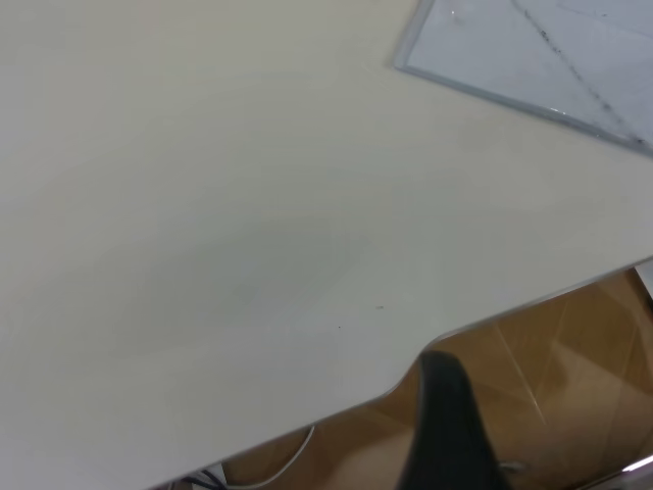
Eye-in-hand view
Q: I'm wondering how far the bag seen at (541, 46) is from the surface at (309, 362). A rough figure will do.
A: Around 342 millimetres.
Q: If I'm looking through this camera, how far away is the bag seen at (541, 46)? A rough figure will do.
A: It's 551 millimetres away.
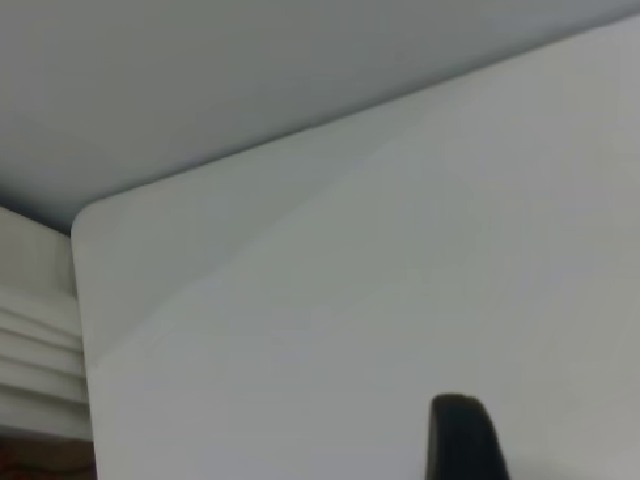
Q: I'm wondering how far the surface at (102, 191) is from the grey wall seen at (220, 35). A rough figure will do.
A: Around 280 millimetres.
Q: If I'm looking through this camera, how far away is the grey wall seen at (220, 35)? A rough figure will do.
A: It's 650 millimetres away.
